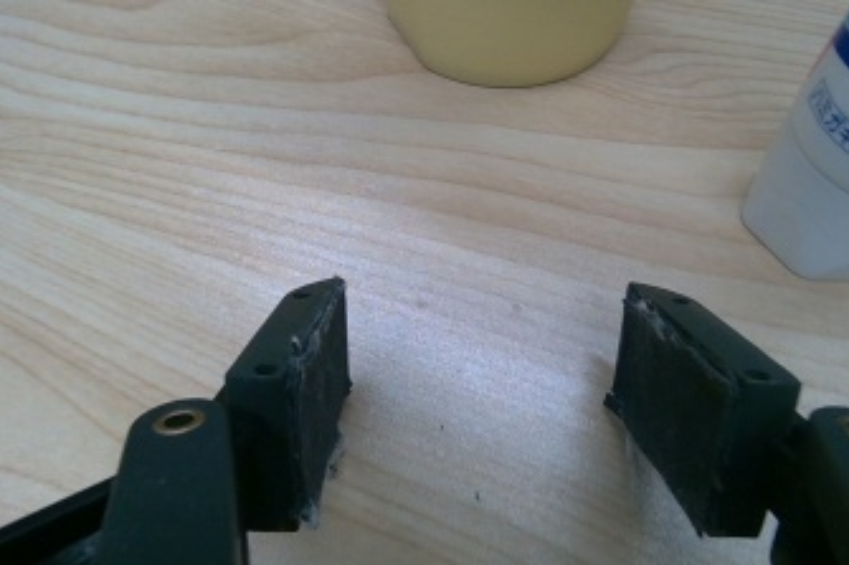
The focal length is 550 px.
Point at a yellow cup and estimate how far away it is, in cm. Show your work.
Pixel: (495, 44)
Opposite edges: (406, 43), (614, 43)
Span in pixels = 614 - 406 = 208 px
Actual span ~ 5.7 cm
Distance from the camera = focal length * actual span / span in pixels = 550 * 5.7 / 208 = 15.1 cm
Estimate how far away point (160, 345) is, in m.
0.117
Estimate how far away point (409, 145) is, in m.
0.143
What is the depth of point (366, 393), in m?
0.111
